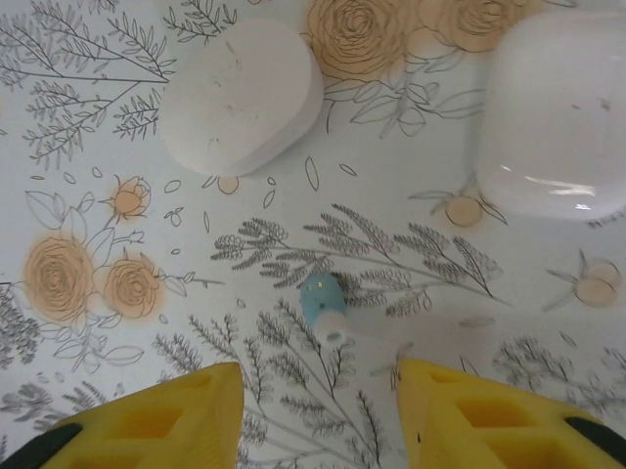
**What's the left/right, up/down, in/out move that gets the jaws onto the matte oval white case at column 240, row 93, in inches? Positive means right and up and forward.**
(-1.0, +2.4, +2.4)

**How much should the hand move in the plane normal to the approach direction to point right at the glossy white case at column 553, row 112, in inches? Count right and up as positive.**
(+2.6, +2.3)

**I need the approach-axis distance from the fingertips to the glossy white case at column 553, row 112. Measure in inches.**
1.6

